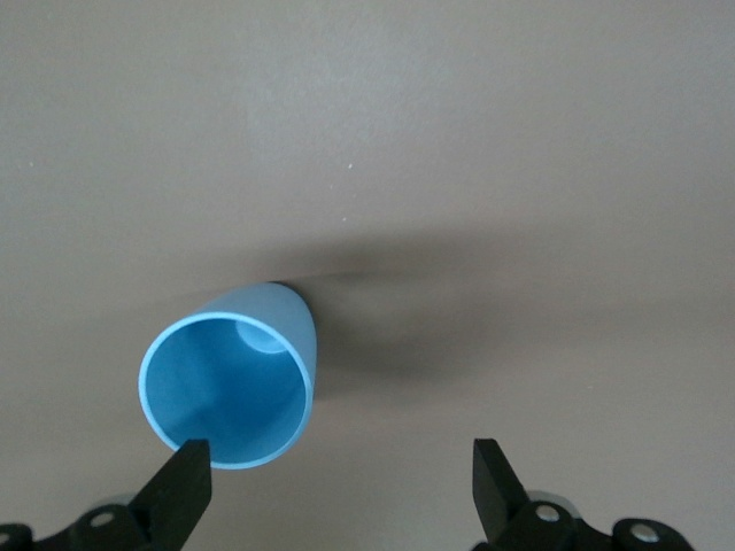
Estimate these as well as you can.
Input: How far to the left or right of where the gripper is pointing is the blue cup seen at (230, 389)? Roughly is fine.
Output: 3 in to the left.
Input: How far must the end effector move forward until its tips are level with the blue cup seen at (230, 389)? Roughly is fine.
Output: Approx. 4 in.
